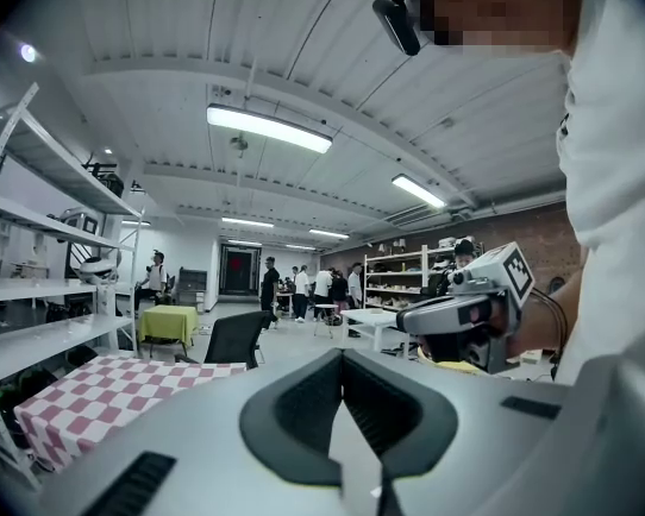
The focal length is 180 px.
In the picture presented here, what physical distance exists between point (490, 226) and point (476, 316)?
3.996 meters

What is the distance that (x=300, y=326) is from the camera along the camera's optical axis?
14.046ft

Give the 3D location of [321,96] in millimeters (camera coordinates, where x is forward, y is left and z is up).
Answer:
(1344, 26, 1488)

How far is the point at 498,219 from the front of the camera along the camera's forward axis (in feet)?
8.262

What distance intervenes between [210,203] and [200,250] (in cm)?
150.5

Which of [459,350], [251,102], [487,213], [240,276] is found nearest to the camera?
[459,350]

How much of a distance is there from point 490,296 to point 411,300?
411.8 cm

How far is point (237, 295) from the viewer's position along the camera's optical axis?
5.036m

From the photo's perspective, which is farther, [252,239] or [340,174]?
[252,239]

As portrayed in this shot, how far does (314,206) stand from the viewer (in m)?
4.058

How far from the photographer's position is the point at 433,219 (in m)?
3.511

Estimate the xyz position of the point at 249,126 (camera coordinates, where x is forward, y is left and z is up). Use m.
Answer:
(1.388, 0.679, 1.198)

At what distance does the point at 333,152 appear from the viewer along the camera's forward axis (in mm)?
2277

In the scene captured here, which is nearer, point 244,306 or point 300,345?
point 300,345

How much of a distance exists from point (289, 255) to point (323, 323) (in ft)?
7.120

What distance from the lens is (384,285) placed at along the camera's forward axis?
4.536 metres

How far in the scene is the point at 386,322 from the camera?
1790mm
